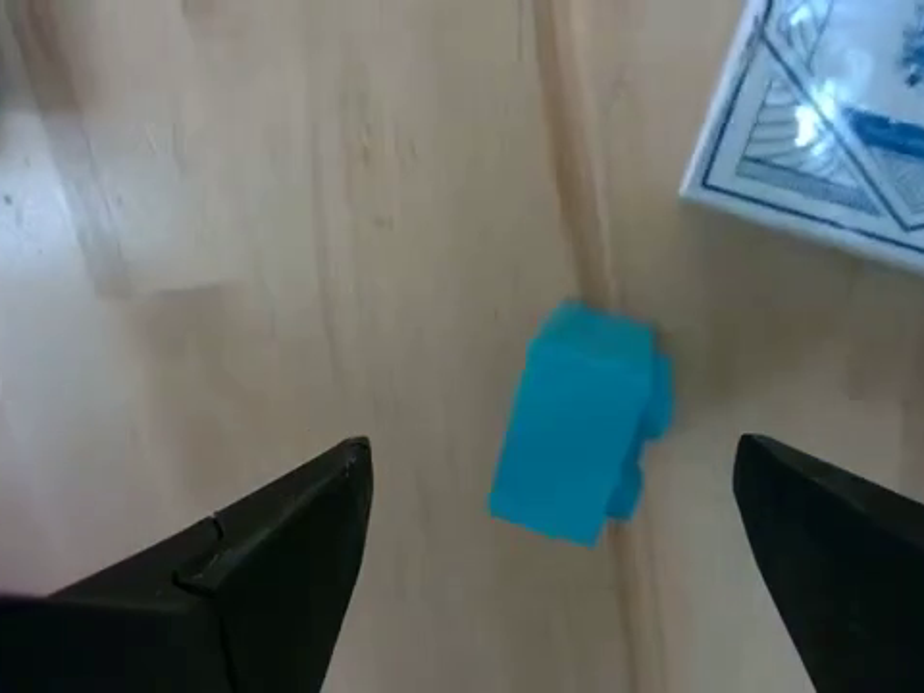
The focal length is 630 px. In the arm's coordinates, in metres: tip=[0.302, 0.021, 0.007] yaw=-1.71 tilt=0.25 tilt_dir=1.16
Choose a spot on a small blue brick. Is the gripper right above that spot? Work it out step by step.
Small blue brick: at (576, 422)
Where the gripper would land: (558, 460)
Gap right in the picture ≈ 0.004 m
Gap up in the picture ≈ 0.011 m
Picture right, in the arm's axes = (cos(yaw), sin(yaw)) = (cos(-1.71), sin(-1.71)) = (-0.139, -0.990)
Picture up, in the arm's axes = (-sin(yaw), cos(yaw)) = (0.990, -0.139)
Move = gap right × picture right + gap up × picture up = 0.004 × (-0.139, -0.990) + 0.011 × (0.990, -0.139) = (0.010, -0.005) m
Goal = tip + move = (0.302, 0.021) + (0.010, -0.005) = (0.312, 0.016) m
Length of the move = √(0.010² + (-0.005)²) = 0.011 m
Lined up (within 0.02 m)? 0.011 < 0.02, so yes
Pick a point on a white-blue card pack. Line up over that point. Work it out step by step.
White-blue card pack: at (921, 133)
Where the gripper would land: (558, 460)
Gap right in the picture ≈ 0.050 m
Gap up in the picture ≈ 0.054 m
Picture right, in the arm's axes = (cos(yaw), sin(yaw)) = (cos(-1.71), sin(-1.71)) = (-0.139, -0.990)
Picture up, in the arm's axes = (-sin(yaw), cos(yaw)) = (0.990, -0.139)
Move = gap right × picture right + gap up × picture up = 0.050 × (-0.139, -0.990) + 0.054 × (0.990, -0.139) = (0.047, -0.057) m
Goal = tip + move = (0.302, 0.021) + (0.047, -0.057) = (0.349, -0.036) m
Length of the move = √(0.047² + (-0.057)²) = 0.074 m
Lined up before moving (within 0.02 m)? 0.074 ≥ 0.02, so no
